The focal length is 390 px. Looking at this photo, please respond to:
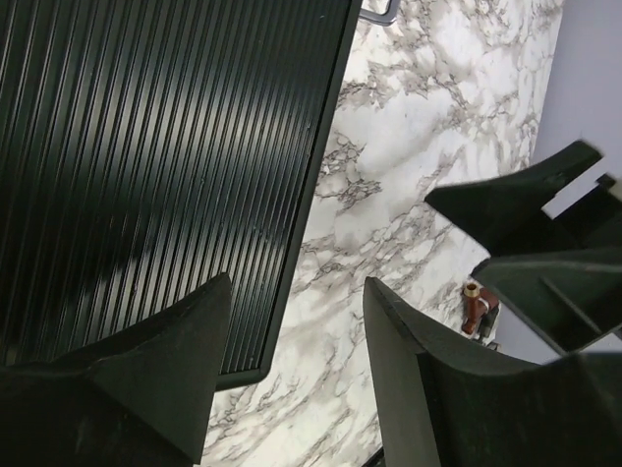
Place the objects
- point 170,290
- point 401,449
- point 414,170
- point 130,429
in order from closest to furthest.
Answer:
point 130,429 → point 401,449 → point 170,290 → point 414,170

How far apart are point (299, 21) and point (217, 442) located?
30.4 centimetres

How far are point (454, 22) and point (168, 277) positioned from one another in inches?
16.90

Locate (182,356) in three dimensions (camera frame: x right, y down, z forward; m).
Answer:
(-0.032, 0.031, 0.096)

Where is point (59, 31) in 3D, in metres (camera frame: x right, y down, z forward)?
(-0.082, -0.065, 0.125)

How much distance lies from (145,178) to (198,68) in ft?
0.168

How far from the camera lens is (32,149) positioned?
0.415 feet

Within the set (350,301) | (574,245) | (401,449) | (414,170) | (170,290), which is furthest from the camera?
(414,170)

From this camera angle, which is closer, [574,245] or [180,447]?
[180,447]

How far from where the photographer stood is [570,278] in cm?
20.1

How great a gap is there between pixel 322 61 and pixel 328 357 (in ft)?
0.946

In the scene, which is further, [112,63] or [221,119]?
[221,119]

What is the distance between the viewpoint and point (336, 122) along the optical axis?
32.6 centimetres

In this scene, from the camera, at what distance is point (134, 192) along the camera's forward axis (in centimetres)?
15.2

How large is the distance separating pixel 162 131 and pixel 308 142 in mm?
83

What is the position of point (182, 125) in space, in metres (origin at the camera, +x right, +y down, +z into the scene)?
(-0.054, -0.045, 0.162)

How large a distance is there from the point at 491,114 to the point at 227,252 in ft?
1.730

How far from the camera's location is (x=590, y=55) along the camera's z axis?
0.719m

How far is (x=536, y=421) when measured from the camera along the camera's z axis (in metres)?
0.042

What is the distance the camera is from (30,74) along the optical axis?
12.2 cm

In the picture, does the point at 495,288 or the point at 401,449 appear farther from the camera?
the point at 495,288

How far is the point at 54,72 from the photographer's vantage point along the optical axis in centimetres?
12.6

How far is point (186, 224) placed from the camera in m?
0.171
